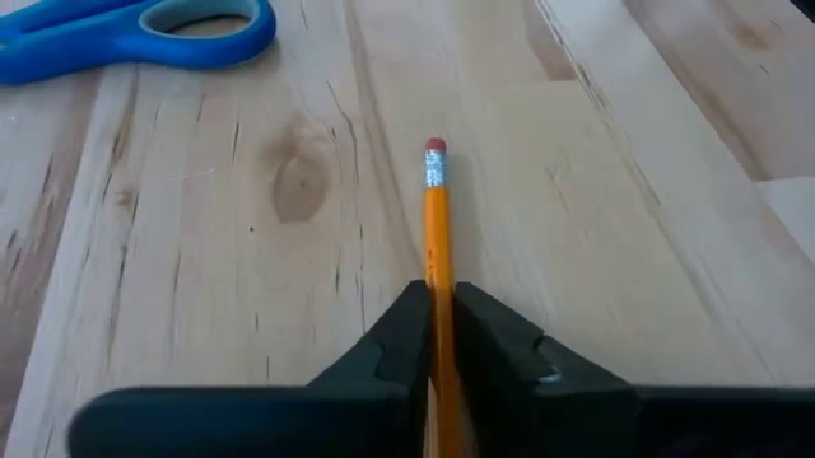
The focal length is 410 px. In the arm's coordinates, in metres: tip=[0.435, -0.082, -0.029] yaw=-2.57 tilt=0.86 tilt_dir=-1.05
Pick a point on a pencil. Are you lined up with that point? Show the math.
Pencil: at (437, 199)
Where the gripper would land if it went straight down: (448, 304)
Error right in the image ≈ -0.005 m
Error up in the image ≈ 0.020 m
Image right, in the arm's axes = (cos(yaw), sin(yaw)) = (cos(-2.57), sin(-2.57)) = (-0.841, -0.541)
Image up, in the arm's axes = (-sin(yaw), cos(yaw)) = (0.541, -0.841)
Move = error right * image right + error up * image up = -0.005 * (-0.841, -0.541) + 0.020 * (0.541, -0.841) = (0.015, -0.014) m
New position = tip + move = (0.435, -0.082) + (0.015, -0.014) = (0.450, -0.096) m
Distance to move = sqrt(0.015^2 + (-0.014)^2) = 0.021 m
Lined up (within 0.02 m)? 0.021 >= 0.02, so no
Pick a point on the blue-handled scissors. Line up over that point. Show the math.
Blue-handled scissors: at (64, 37)
Where the gripper would land if it went straight down: (448, 304)
Error right in the image ≈ -0.110 m
Error up in the image ≈ 0.069 m
Image right, in the arm's axes = (cos(yaw), sin(yaw)) = (cos(-2.57), sin(-2.57)) = (-0.841, -0.541)
Image up, in the arm's axes = (-sin(yaw), cos(yaw)) = (0.541, -0.841)
Move = error right * image right + error up * image up = -0.110 * (-0.841, -0.541) + 0.069 * (0.541, -0.841) = (0.130, 0.001) m
New position = tip + move = (0.435, -0.082) + (0.130, 0.001) = (0.565, -0.081) m
Distance to move = sqrt(0.130^2 + 0.001^2) = 0.130 m
Lined up already (within 0.02 m)? 0.130 >= 0.02, so no
